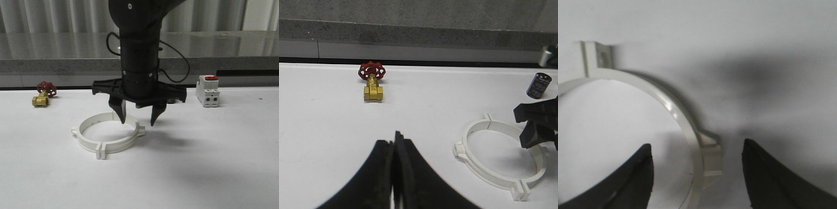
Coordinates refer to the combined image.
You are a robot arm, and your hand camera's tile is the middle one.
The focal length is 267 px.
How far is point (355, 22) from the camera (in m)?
0.513
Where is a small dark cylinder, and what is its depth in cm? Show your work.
Location: (539, 84)
Edges: (532, 98), (545, 73)
Apparent span = sqrt((545 - 532)^2 + (98 - 73)^2) = 28 px
Actual span: about 5.4 cm
Distance = focal length * actual span / apparent span = 267 * 5.4 / 28 = 51.5 cm
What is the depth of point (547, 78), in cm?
51.9
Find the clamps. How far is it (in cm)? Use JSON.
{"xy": [485, 170], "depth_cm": 37.4}
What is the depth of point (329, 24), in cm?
50.8
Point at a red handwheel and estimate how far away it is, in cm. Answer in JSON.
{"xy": [372, 68], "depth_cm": 50.6}
